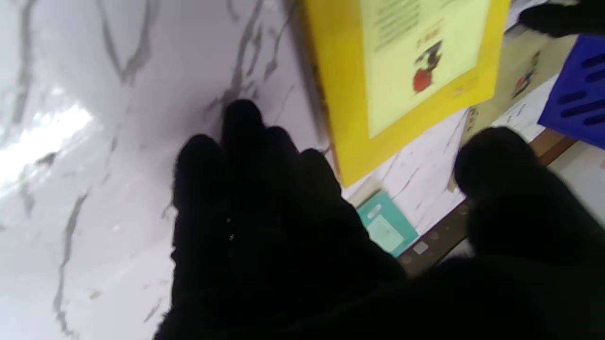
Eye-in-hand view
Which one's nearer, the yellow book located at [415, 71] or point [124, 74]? point [124, 74]
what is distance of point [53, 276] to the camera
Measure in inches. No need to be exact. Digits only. 4
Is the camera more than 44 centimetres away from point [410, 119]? no
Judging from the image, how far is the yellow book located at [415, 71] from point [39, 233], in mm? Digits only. 207
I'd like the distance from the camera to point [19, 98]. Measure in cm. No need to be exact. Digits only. 8
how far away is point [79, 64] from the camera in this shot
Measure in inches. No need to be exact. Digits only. 3
